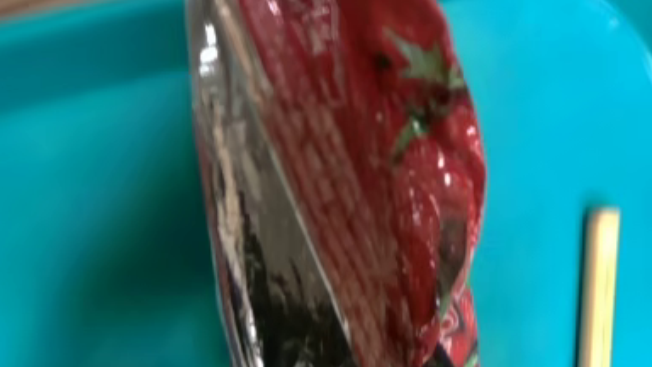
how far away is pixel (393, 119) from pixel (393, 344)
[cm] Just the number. 3.3
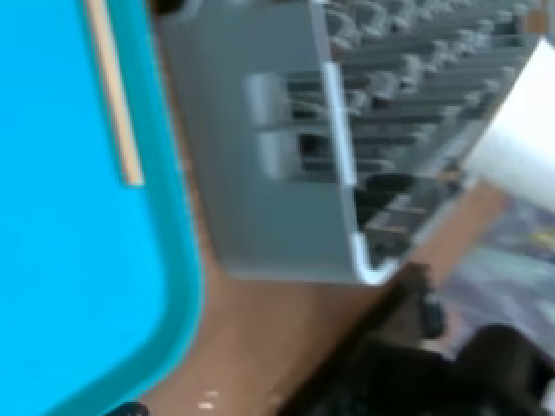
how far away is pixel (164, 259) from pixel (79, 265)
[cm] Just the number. 5.2
